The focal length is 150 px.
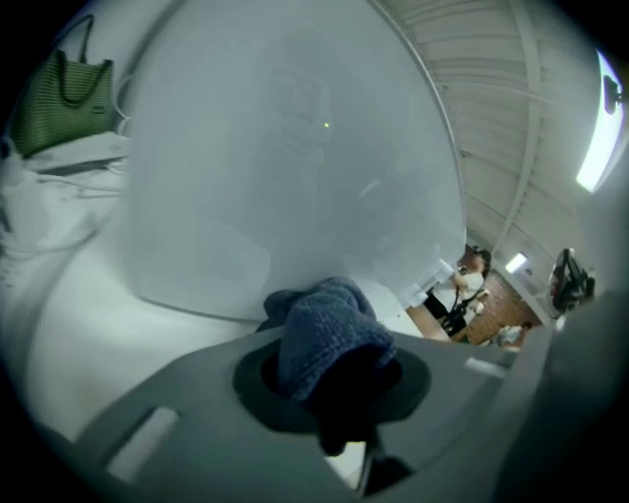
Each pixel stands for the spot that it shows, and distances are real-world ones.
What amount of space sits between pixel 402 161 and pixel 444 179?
75 millimetres

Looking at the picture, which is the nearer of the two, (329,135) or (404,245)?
(329,135)

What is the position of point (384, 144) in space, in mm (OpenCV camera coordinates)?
(50, -82, 96)

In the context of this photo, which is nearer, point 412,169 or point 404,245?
point 412,169

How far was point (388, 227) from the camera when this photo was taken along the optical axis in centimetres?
14.9

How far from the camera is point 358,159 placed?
99 millimetres

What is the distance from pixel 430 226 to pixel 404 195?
0.260 ft

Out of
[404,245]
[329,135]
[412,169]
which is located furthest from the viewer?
[404,245]

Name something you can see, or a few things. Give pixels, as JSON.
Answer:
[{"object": "bunched cloth", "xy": [325, 334]}]

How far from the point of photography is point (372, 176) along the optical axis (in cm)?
11.0

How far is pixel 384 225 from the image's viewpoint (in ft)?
0.477

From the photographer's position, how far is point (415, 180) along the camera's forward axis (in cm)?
12.1

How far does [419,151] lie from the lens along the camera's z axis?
0.104 meters

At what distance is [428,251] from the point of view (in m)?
0.202

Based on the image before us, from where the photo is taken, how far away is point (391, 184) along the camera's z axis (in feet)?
0.389

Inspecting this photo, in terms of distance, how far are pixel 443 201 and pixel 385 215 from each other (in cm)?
9.5

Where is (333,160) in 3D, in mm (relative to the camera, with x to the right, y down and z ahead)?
(10, -64, 96)

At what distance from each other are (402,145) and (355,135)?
0.045 m
